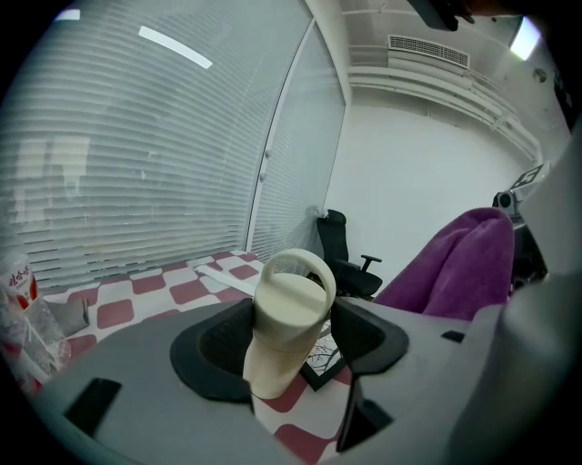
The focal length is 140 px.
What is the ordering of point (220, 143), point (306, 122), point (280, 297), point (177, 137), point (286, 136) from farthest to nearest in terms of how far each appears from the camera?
point (306, 122) > point (286, 136) > point (220, 143) > point (177, 137) > point (280, 297)

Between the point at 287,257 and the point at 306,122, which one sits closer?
the point at 287,257

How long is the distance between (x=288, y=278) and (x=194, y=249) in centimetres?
45.6

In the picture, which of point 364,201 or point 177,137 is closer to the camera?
point 177,137

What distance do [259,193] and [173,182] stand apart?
13.64 inches

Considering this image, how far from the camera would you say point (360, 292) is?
108.9cm

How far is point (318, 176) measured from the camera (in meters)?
1.19

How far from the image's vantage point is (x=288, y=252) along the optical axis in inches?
3.90

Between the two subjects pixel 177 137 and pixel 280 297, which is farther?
pixel 177 137

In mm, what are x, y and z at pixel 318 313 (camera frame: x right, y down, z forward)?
(19, 63, 93)

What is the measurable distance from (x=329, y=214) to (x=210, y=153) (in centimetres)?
130.8

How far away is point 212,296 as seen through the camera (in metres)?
0.28

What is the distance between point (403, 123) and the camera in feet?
3.90

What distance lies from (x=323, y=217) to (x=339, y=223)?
216 millimetres

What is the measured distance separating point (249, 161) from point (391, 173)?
1616 millimetres

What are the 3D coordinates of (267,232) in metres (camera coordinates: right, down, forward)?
(-0.141, 0.008, 0.756)

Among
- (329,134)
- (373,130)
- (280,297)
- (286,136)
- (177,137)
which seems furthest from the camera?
(373,130)

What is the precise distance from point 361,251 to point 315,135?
1368mm

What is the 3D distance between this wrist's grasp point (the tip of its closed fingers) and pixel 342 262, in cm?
111.6

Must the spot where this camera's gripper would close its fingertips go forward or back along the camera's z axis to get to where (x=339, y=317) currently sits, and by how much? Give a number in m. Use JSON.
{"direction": "back", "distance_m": 0.021}

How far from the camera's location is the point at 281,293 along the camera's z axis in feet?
0.33

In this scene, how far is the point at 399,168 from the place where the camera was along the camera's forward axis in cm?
130.1

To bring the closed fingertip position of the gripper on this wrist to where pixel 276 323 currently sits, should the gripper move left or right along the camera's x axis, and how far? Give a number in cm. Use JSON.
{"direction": "left", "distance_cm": 2.0}

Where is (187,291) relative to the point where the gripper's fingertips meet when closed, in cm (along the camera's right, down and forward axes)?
(-26.1, 9.3, 15.7)

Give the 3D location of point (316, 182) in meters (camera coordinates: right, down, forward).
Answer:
(0.214, -0.436, 1.182)

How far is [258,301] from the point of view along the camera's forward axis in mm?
97

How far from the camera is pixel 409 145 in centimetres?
121.3
